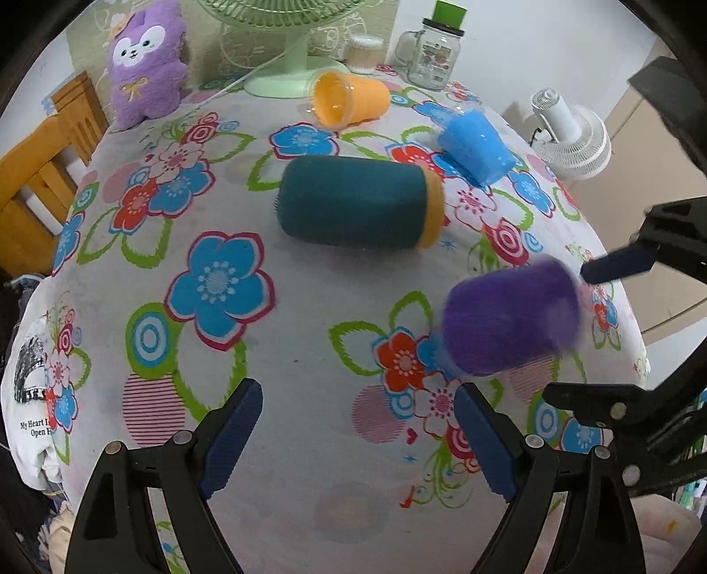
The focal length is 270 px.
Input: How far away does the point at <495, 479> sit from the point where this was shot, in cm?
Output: ~6.8 cm
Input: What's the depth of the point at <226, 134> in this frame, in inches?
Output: ~9.5 in
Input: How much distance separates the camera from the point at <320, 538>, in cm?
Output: ~12.6 cm
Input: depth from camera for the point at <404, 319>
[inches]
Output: ~7.4 in
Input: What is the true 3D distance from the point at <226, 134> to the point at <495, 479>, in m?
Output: ~0.367 m
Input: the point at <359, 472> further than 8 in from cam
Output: no
